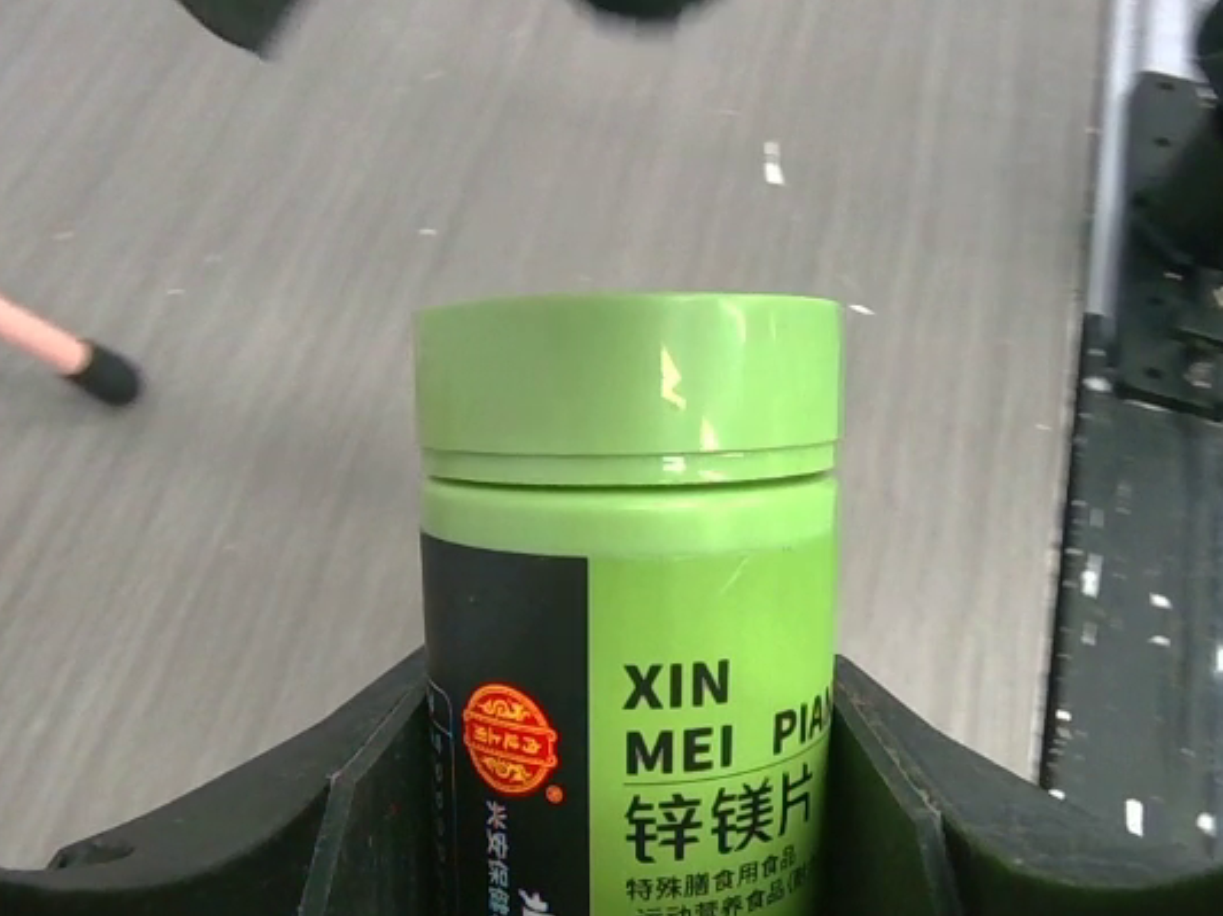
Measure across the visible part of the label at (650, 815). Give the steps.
Real size ≈ 3.2 cm
Edge pixels: (438, 817), (821, 814)
Apparent size = sqrt((821 - 438)^2 + (817 - 814)^2) = 383 px
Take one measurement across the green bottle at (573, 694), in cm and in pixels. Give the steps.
Real size ≈ 4.4 cm
Edge pixels: (430, 694), (829, 694)
Apparent size = 829 - 430 = 399 px
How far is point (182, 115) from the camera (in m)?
0.452
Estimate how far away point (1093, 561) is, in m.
0.398
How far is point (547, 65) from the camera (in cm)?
48.5
